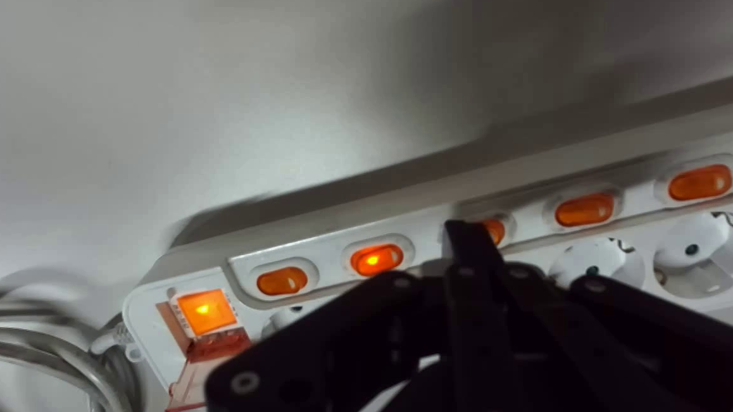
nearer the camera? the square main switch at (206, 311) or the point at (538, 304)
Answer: The point at (538, 304)
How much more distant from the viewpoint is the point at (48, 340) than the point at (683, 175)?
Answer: 8.1 cm
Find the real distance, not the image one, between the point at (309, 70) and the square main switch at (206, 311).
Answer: 11.4 cm
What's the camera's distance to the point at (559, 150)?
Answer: 19.5 cm
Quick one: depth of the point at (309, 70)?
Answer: 19.6 cm
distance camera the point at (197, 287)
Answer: 20.1 cm
